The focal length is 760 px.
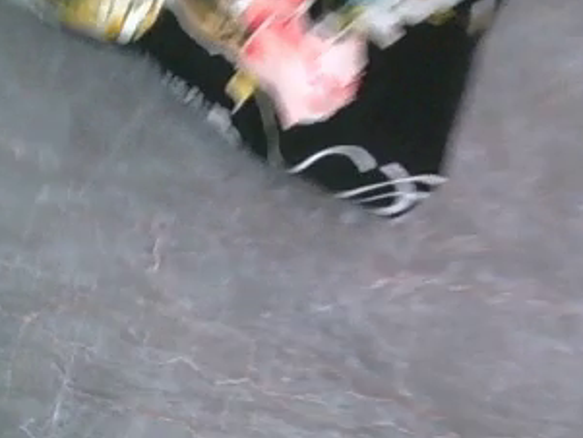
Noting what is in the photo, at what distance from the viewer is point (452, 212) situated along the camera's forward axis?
357 millimetres

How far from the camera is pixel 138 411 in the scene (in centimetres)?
29.2

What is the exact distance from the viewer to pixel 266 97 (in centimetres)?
28.8

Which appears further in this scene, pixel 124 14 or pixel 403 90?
pixel 403 90

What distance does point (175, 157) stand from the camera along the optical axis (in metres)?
0.311

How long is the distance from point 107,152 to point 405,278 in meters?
0.138

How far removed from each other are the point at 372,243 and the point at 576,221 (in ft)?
0.399

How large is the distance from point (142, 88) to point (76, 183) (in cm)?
4.6

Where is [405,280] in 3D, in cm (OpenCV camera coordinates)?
(5.2, 2.8, 34.2)

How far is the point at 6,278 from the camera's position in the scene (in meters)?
0.282

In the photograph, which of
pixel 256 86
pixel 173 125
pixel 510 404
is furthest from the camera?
pixel 510 404

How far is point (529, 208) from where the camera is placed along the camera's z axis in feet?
1.227

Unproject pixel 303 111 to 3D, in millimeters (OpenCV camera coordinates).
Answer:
(5, -41, 295)

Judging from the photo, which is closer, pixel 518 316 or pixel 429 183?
pixel 429 183

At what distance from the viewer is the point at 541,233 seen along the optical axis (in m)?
0.375

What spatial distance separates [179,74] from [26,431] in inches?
5.42

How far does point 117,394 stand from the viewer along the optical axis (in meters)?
0.290

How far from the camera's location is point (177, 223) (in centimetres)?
30.7

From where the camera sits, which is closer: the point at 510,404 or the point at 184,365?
the point at 184,365

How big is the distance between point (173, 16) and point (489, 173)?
0.174m

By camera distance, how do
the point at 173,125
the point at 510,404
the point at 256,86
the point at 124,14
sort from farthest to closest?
the point at 510,404 → the point at 173,125 → the point at 256,86 → the point at 124,14

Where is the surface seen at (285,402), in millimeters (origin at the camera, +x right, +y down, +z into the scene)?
(-2, 76, 314)

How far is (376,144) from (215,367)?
4.27 inches
